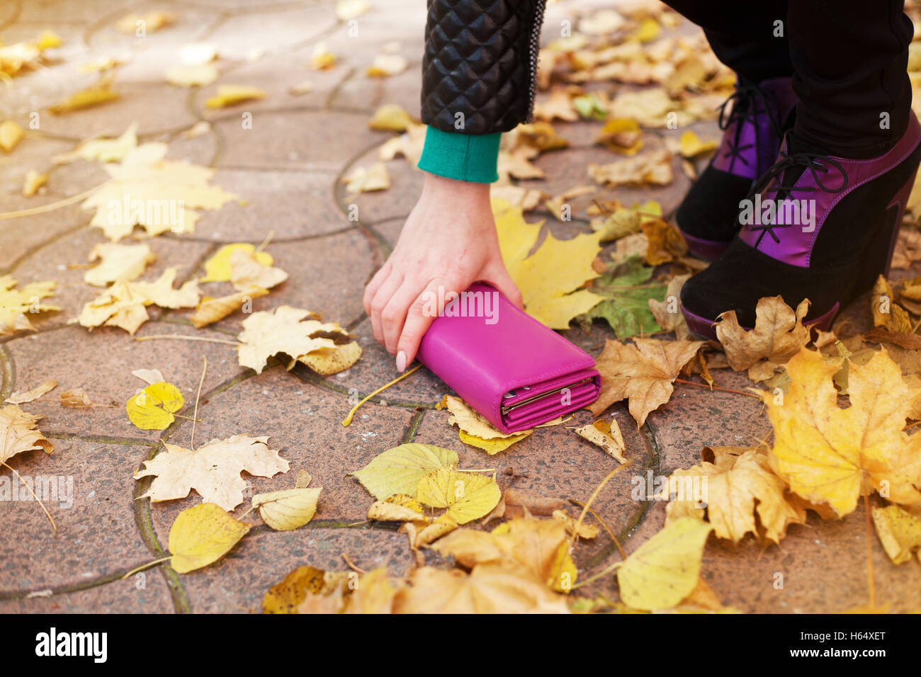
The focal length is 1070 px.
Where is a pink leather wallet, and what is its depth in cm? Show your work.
Pixel: (507, 361)
Opposite edges: (432, 322), (589, 404)
Apparent size = √((589 - 432)² + (404 - 322)²) = 177 px
Physical size ≈ 14.7 cm
Distance = focal length × physical size / apparent size = 1070 × 14.7 / 177 = 88.9 cm
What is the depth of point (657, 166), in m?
1.291
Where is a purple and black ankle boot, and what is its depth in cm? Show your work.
Pixel: (736, 162)
Opposite edges: (691, 253), (778, 77)
Apparent size = √((778 - 691)² + (253 - 77)²) = 196 px
Physical size ≈ 19.5 cm
Distance = focal length × physical size / apparent size = 1070 × 19.5 / 196 = 106.5 cm
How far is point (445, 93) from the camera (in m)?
0.913
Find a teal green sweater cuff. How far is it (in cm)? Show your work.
Pixel: (460, 156)
Opposite edges: (422, 150), (497, 159)
Apparent size = √((497 - 422)² + (159 - 150)²) = 76 px
Physical size ≈ 6.6 cm
Distance = focal length × physical size / apparent size = 1070 × 6.6 / 76 = 92.9 cm
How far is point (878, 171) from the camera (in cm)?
91.7
